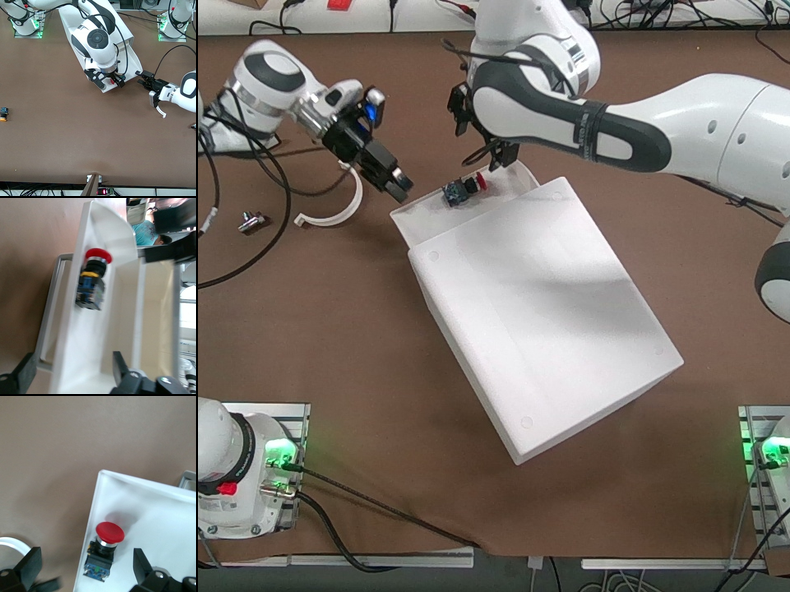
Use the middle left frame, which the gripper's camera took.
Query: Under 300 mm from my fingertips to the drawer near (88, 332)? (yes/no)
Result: yes
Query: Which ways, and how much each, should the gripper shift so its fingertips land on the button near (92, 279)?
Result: 20 mm to the right, 82 mm up and 55 mm forward
